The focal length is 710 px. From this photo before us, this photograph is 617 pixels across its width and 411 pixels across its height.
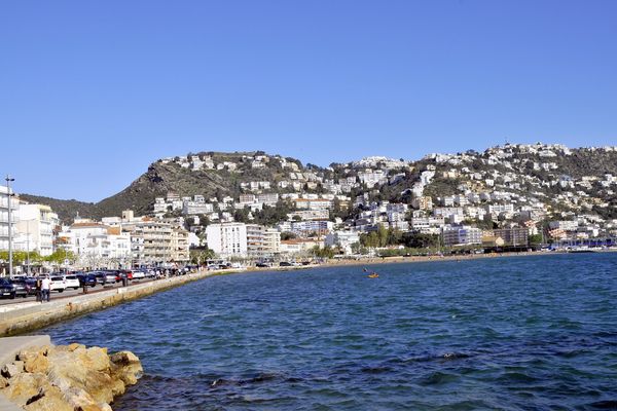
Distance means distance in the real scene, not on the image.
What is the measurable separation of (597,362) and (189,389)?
10362 mm

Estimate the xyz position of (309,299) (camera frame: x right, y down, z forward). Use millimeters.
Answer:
(36, 6517, 49375)

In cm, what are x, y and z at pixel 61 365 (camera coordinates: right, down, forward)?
(-572, 370, 1650)

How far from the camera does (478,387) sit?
1579 cm

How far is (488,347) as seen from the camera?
2141 centimetres

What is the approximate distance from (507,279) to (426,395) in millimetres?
51636

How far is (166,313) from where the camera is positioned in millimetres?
40062

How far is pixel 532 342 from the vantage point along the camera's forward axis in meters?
22.2

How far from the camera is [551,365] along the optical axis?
1808cm

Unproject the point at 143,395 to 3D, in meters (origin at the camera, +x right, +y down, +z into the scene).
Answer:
(-3.84, 4.42, 16.59)

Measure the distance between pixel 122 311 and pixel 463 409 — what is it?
30.8 meters

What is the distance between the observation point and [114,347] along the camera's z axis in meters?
25.0

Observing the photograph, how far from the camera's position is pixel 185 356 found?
2261 centimetres

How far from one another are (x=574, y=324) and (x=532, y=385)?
38.8 ft

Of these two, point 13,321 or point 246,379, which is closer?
point 246,379

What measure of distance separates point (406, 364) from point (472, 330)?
751 cm

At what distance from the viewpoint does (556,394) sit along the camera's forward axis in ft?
50.2

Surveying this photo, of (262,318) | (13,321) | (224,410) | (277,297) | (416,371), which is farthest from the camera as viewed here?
(277,297)

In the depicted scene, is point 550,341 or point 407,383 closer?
point 407,383

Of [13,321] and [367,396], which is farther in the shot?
[13,321]

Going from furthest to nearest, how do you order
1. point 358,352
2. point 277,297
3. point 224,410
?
1. point 277,297
2. point 358,352
3. point 224,410

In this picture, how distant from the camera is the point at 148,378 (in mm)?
18656

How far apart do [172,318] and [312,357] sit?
17.4m
